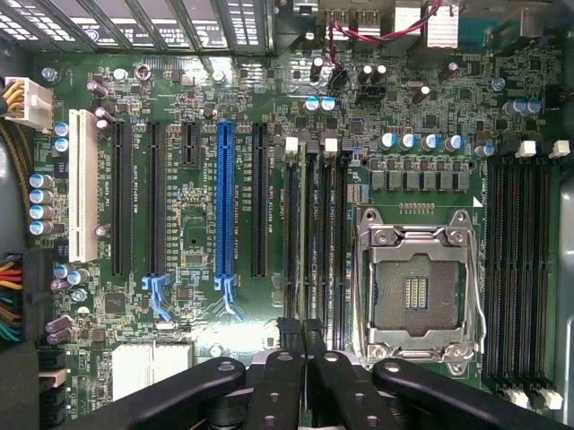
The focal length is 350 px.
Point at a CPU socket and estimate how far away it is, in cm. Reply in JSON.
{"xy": [417, 313], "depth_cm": 21.5}
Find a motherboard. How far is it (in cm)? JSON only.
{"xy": [236, 194], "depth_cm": 21.4}
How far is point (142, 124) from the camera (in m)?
0.212
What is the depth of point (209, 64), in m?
0.212
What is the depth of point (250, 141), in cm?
21.4
